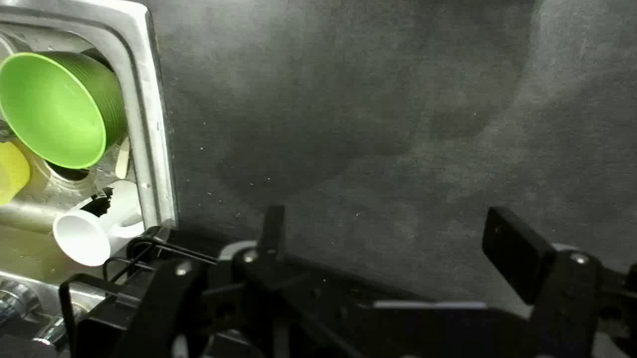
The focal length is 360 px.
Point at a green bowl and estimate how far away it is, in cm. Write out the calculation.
Position in the image: (60, 92)
Opposite edges: (62, 52), (62, 166)
Span in pixels = 166 - 52 = 114 px
Real span ~ 12.2 cm
Depth = focal length * real span / span in pixels = 360 * 12.2 / 114 = 38.5 cm
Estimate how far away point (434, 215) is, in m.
0.35
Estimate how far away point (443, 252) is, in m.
0.37
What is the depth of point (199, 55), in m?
0.33
